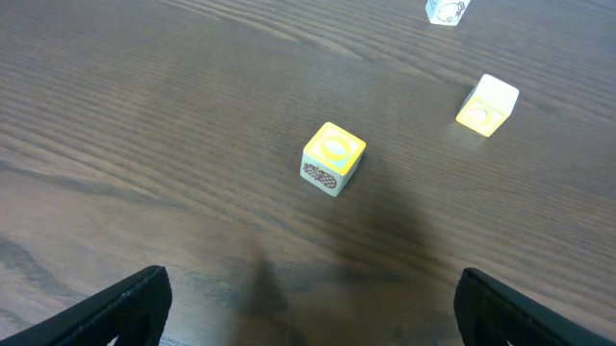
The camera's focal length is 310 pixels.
Operator: Quick one: fingertip distance to the block at pixel [334, 148]? (Unit: cm)
Robot: 10.9
Operator: Quick one: fingertip distance to the cream cube at pixel [446, 14]? (Unit: cm)
Robot: 32.4
